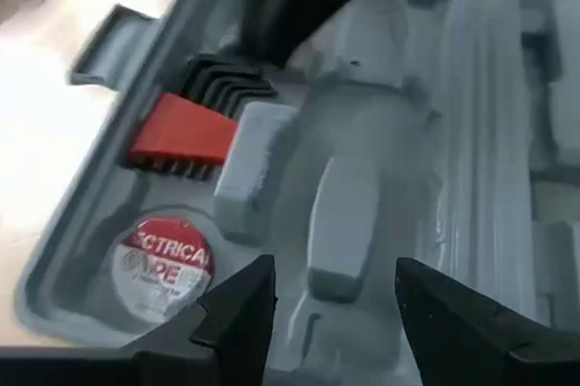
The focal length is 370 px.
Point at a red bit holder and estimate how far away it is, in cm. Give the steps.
Position in the image: (180, 145)
Edges: (170, 172), (198, 105)
Size in the image = √((198 - 170)² + (172 - 105)²) = 73 px
True size ≈ 2.8 cm
Depth = focal length · true size / size in the image = 370 · 2.8 / 73 = 14.2 cm
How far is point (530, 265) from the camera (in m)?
0.103
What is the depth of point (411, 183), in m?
0.127
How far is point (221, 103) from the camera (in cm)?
14.5
